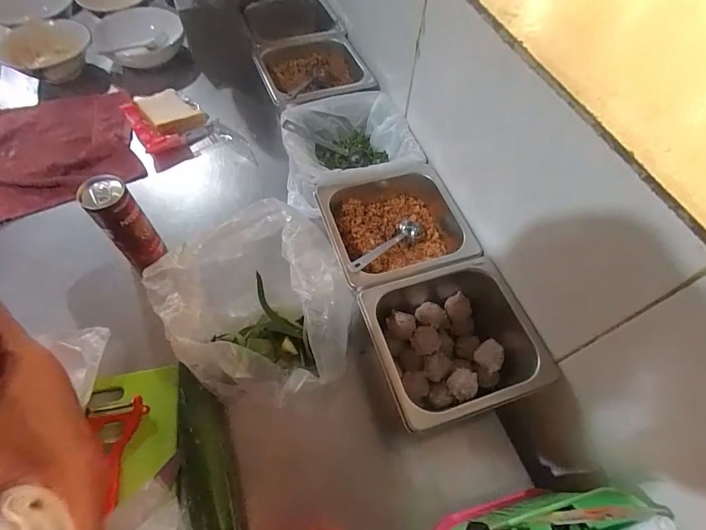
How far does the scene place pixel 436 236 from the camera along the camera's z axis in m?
0.54

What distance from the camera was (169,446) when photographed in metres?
0.43

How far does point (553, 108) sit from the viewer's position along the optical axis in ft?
1.24

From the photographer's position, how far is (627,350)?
32.9 cm

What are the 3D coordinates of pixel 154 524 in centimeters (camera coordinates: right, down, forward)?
(-18.1, 23.6, 35.4)

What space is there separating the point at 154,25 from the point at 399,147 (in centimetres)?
58.9

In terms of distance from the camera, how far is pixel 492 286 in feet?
1.57

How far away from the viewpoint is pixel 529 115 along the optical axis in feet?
1.34

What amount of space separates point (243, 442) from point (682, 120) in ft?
1.96

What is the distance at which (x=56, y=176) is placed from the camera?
24.67 inches

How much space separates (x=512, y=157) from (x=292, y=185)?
306 millimetres

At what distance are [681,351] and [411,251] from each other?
1.020 feet

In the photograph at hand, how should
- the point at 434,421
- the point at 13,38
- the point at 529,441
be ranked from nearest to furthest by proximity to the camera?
the point at 434,421 → the point at 529,441 → the point at 13,38

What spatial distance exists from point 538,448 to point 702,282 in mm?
310

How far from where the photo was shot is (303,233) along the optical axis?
43.8 cm

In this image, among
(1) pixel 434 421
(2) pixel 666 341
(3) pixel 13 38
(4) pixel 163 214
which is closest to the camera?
(2) pixel 666 341

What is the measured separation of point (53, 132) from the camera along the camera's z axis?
2.225 feet

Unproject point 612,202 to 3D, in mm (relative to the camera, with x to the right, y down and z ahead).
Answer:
(197, -48, 296)

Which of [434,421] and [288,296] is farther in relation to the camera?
[288,296]

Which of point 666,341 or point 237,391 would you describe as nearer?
point 666,341

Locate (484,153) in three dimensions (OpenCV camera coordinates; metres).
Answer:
(0.167, -0.141, 0.493)

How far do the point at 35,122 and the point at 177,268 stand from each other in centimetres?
49.8

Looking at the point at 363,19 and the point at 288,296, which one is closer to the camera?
the point at 288,296
